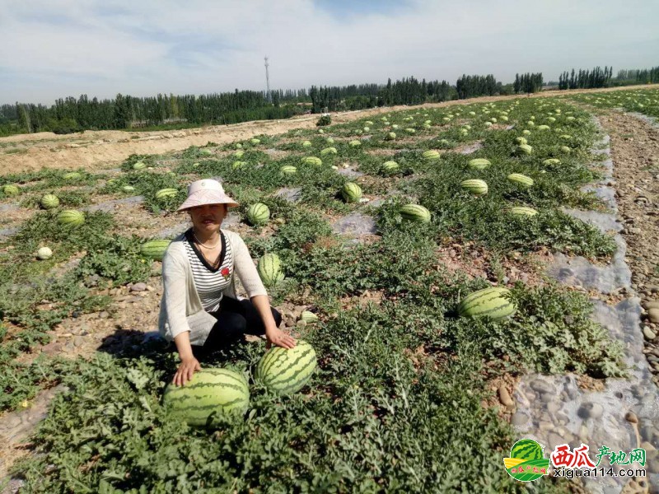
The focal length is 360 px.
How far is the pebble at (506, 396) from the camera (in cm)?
279.3
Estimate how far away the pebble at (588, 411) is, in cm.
264.5
